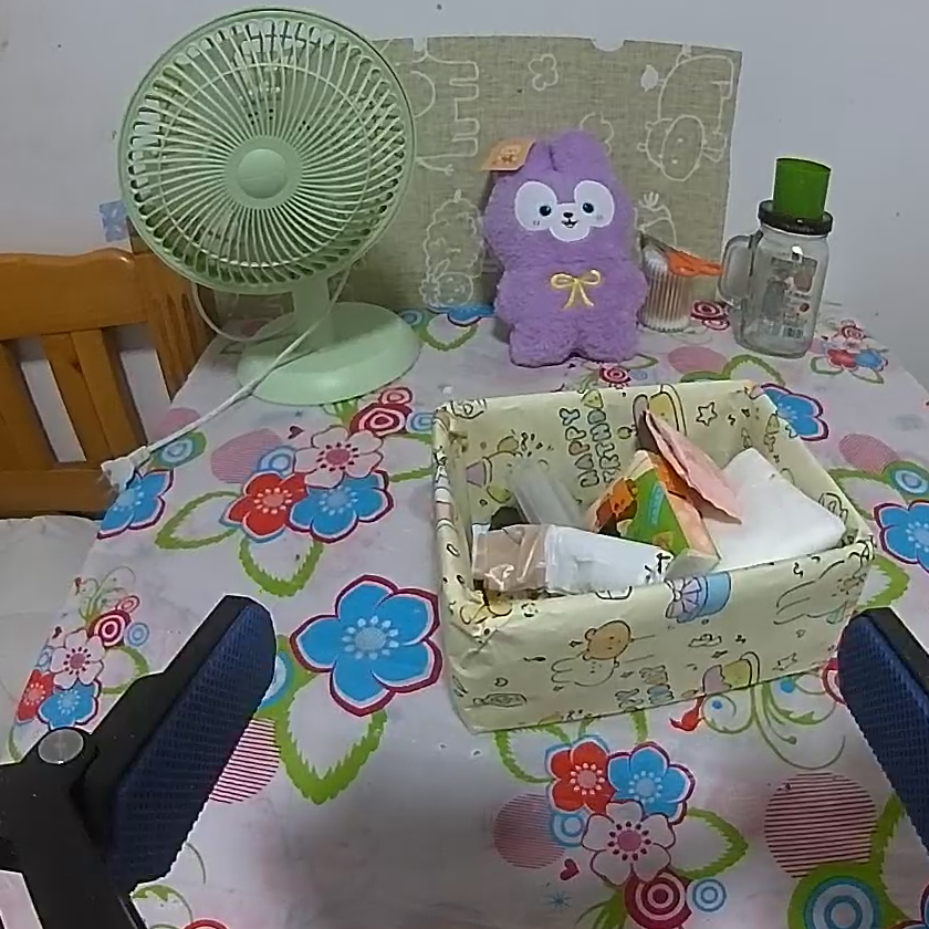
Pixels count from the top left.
> In the real world, how wide is the purple plush?
The breadth of the purple plush is about 125 millimeters.
> I'm trying to tell which is farther from the camera, the green desk fan or the yellow cartoon-print box.
Depth comparison of the green desk fan and the yellow cartoon-print box: the farther is the green desk fan.
> Work out how far the purple plush is from the camera's viewpoint.
The z-distance from the camera to the purple plush is 591 millimeters.
